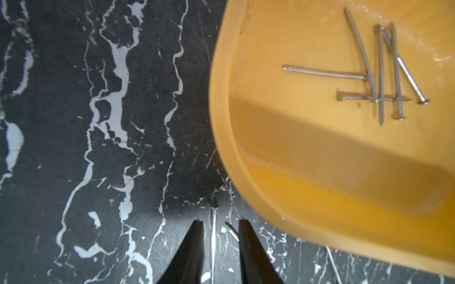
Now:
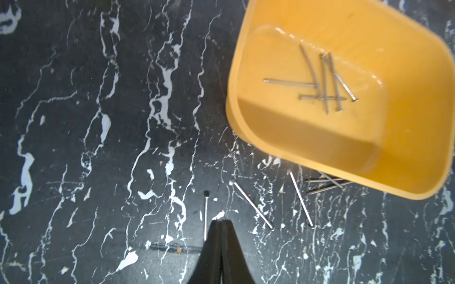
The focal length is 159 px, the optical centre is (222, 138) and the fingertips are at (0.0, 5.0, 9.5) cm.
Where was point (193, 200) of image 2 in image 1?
[165, 257]
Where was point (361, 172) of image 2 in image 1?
[420, 212]
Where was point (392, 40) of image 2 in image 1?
out of view
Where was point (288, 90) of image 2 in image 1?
[322, 83]
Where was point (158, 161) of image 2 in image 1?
[108, 198]
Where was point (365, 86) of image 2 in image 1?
[439, 80]
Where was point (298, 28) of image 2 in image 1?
out of view
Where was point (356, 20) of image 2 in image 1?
out of view
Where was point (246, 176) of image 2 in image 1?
[248, 218]
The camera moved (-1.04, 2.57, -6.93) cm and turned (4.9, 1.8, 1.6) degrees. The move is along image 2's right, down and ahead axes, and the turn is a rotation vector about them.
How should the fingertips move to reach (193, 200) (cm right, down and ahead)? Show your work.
Same point in image 1: (165, 257)
Lens distortion: small
Corrected for the turn = (165, 257) rotated by (-4.9, -1.8, -1.6) degrees = (159, 283)
Disparity in y = 283 - 200 = 83 px
Pixels from centre = 283 - 138 = 145 px
Depth = (focal length * move down - pixels from centre * move ahead) / disparity = (159 * 2.57 - 145 * (-6.93)) / 83 = (408.63 - (-1004.85)) / 83 = 1413.48 / 83 = 17.0 cm
Right of the camera: about -3.0 cm
Down from the camera: about 6.2 cm
From the fingertips = (right, down, depth) - fingertips = (-3.0, 6.2, 17.0) - (0.0, 5.0, 9.5) = (-3.0, 1.2, 7.5) cm
Is that point where the fingertips would close? no
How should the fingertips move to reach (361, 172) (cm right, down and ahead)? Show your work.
Same point in image 1: (420, 212)
Lens distortion: small
Corrected for the turn = (420, 212) rotated by (-4.9, -1.8, -1.6) degrees = (418, 220)
Disparity in x = 418 - 361 = 57 px
Pixels from centre = 418 - 222 = 196 px
Depth = (focal length * move right - pixels from centre * move ahead) / disparity = (159 * (-1.04) - 196 * (-6.93)) / 57 = (-165.36 - (-1358.28)) / 57 = 1192.92 / 57 = 20.9 cm
Right of the camera: about 18.3 cm
Down from the camera: about 4.3 cm
From the fingertips = (right, down, depth) - fingertips = (18.3, 4.3, 20.9) - (0.0, 5.0, 9.5) = (18.3, -0.7, 11.4) cm
Is that point where the fingertips would close? no
